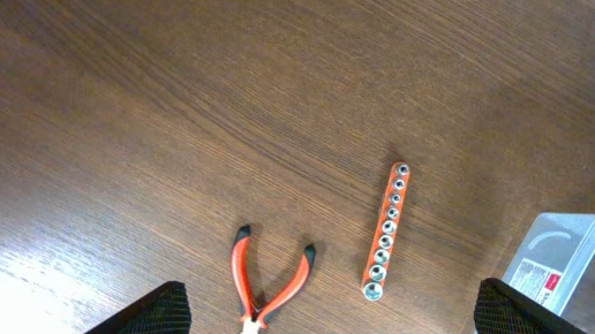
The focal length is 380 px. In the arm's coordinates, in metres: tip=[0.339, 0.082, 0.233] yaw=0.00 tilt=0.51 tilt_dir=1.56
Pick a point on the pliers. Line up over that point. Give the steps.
Pliers: pixel (256, 316)
Spot straight below the gripper: (332, 218)
Gap right in the image ≈ -0.065 m
Gap up in the image ≈ -0.085 m
Image right, in the arm's axes = (cos(yaw), sin(yaw)) = (cos(0.00), sin(0.00)) = (1.000, 0.000)
Image up, in the arm's axes = (-sin(yaw), cos(yaw)) = (0.000, 1.000)
Move = gap right × image right + gap up × image up = -0.065 × (1.000, 0.000) + (-0.085) × (0.000, 1.000) = (-0.065, -0.085) m
New position = tip + move = (0.339, 0.082) + (-0.065, -0.085) = (0.274, -0.003) m
Distance to move = √((-0.065)² + (-0.085)²) = 0.107 m
Lined up to begin with (within 0.02 m)? 0.107 ≥ 0.02, so no
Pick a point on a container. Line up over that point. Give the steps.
Container: pixel (566, 271)
Spot straight below the gripper: (332, 218)
Gap right in the image ≈ 0.161 m
Gap up in the image ≈ -0.027 m
Image right, in the arm's axes = (cos(yaw), sin(yaw)) = (cos(0.00), sin(0.00)) = (1.000, 0.000)
Image up, in the arm's axes = (-sin(yaw), cos(yaw)) = (0.000, 1.000)
Move = gap right × image right + gap up × image up = 0.161 × (1.000, 0.000) + (-0.027) × (0.000, 1.000) = (0.161, -0.027) m
New position = tip + move = (0.339, 0.082) + (0.161, -0.027) = (0.500, 0.055) m
Distance to move = √(0.161² + (-0.027)²) = 0.163 m
Lined up to begin with (within 0.02 m)? 0.163 ≥ 0.02, so no
